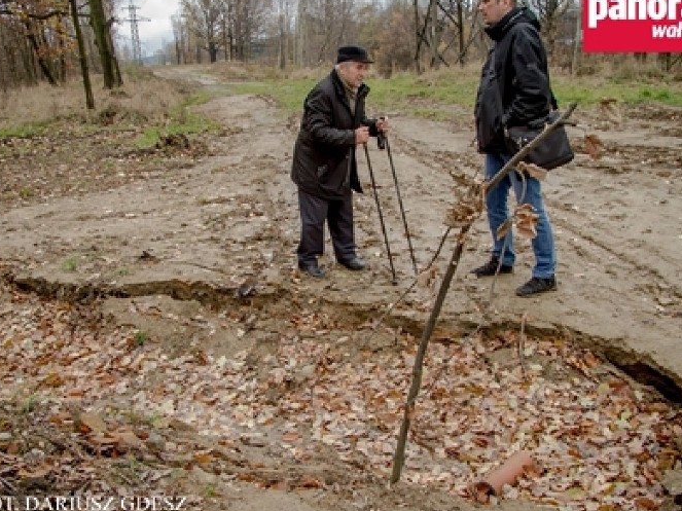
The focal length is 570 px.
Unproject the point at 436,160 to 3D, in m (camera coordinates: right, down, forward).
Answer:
(1.71, -1.69, 10.30)

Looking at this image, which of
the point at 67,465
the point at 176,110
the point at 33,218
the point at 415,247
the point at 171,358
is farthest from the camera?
the point at 176,110

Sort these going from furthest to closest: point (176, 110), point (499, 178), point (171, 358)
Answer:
point (176, 110), point (171, 358), point (499, 178)

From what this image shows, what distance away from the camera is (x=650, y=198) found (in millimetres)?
7481

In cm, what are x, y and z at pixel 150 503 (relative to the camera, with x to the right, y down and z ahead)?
(-92, 120, 277)

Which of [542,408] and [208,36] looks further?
[208,36]

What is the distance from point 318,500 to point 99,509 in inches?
43.1

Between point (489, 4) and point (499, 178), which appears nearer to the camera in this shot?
point (499, 178)

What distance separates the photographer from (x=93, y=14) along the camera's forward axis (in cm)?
1955

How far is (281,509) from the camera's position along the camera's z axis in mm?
2912

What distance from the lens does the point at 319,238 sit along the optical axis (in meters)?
5.70

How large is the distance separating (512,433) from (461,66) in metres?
22.3

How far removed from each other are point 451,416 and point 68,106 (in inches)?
717

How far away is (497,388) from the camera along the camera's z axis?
4350 millimetres

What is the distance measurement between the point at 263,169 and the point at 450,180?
328cm

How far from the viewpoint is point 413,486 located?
333 centimetres

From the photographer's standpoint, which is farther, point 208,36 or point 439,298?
point 208,36

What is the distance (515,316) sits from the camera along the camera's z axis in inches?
189

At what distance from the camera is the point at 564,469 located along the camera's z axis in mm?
3567

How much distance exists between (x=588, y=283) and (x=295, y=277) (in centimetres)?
279

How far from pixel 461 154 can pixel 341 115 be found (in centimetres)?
588

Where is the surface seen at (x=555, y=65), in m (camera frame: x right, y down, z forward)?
(9.17, -8.12, 24.61)

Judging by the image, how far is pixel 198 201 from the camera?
8.39m
